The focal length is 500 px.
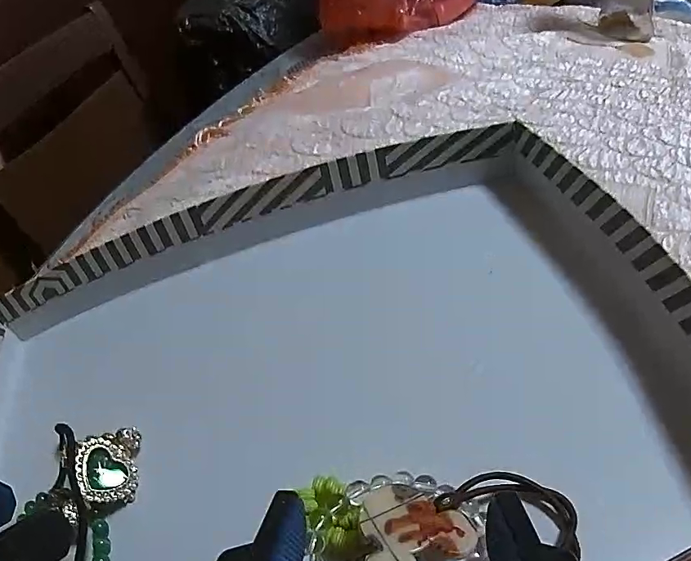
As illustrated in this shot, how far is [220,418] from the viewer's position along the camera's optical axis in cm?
19.8

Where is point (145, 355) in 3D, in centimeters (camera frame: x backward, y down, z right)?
(-23.6, 3.4, -10.1)

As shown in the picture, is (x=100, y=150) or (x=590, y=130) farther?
(x=100, y=150)

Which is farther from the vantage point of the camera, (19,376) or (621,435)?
(19,376)

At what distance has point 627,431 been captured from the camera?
0.155m

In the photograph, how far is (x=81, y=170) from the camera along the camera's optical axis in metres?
0.706

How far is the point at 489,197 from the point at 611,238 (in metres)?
0.085

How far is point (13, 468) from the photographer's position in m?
0.203

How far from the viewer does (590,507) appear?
13.8 centimetres

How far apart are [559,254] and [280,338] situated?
137 millimetres

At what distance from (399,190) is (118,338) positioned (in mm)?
172

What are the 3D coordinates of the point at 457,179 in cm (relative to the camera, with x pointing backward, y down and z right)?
(-27.8, -5.9, 6.2)

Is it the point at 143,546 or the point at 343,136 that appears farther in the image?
the point at 343,136

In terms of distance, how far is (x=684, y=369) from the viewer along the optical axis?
0.155 meters

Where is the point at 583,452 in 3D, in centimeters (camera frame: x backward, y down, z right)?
(-15.4, 5.8, 8.3)

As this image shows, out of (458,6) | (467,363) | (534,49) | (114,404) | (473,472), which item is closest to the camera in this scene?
(473,472)

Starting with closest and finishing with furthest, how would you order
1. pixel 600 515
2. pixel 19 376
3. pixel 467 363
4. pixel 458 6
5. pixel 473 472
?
1. pixel 600 515
2. pixel 473 472
3. pixel 467 363
4. pixel 19 376
5. pixel 458 6

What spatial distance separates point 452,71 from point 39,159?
1.896 feet

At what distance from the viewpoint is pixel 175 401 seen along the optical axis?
21.0 centimetres

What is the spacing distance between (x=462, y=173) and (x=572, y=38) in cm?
36.6

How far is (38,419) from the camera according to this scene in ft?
0.730

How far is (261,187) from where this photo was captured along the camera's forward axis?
260 millimetres

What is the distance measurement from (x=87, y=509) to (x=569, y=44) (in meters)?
0.591
